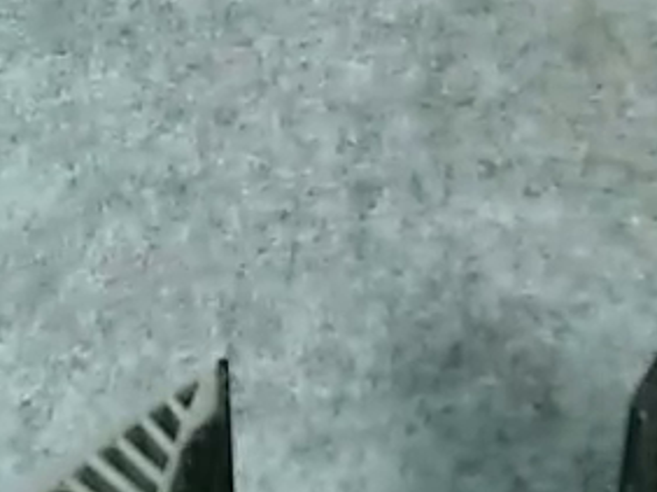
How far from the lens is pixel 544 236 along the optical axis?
0.516 feet

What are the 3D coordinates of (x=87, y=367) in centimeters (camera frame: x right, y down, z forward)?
(-3.8, 1.9, 16.9)

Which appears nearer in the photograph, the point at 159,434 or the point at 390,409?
the point at 159,434

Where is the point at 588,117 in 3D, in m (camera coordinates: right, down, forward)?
(0.039, -0.019, 0.161)

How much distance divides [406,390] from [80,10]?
0.298ft

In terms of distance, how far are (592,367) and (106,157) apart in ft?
0.282

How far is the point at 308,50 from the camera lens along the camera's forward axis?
175mm

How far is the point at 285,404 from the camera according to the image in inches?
6.27

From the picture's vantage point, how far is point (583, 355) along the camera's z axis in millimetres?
151

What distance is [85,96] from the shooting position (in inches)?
7.20

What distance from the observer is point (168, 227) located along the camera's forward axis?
0.172 metres

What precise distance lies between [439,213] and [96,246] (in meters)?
0.057

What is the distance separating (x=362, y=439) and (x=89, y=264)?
0.176ft

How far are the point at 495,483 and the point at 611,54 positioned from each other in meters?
0.067

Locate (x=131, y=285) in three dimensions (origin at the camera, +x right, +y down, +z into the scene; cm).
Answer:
(-3.2, 0.6, 17.1)

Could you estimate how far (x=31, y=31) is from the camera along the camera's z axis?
0.623 feet

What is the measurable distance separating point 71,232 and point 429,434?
68 millimetres

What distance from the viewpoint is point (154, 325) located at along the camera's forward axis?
0.551 ft

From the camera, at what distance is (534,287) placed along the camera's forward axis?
15.5 cm

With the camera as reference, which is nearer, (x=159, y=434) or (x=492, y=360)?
(x=159, y=434)

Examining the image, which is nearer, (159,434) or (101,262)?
(159,434)
